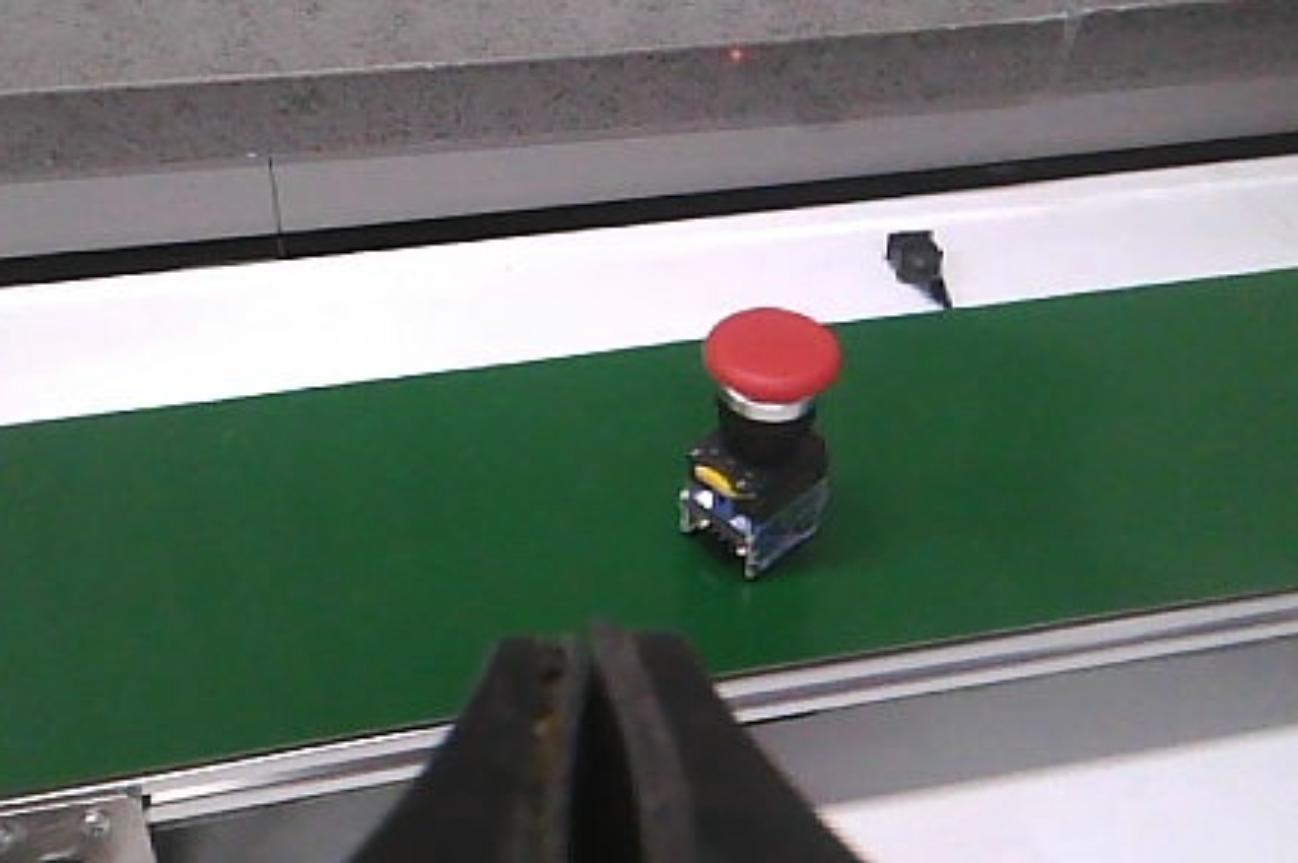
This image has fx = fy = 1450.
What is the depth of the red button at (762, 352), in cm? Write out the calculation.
Physical span ≈ 3.7 cm
Edge pixels: (707, 339), (839, 372)
Span in pixels = √((839 − 707)² + (372 − 339)²) = 136 px
Distance from the camera = focal length × physical span / span in pixels = 1450 × 3.7 / 136 = 39.4 cm
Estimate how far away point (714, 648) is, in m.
0.415
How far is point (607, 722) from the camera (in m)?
0.106
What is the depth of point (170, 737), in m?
0.391
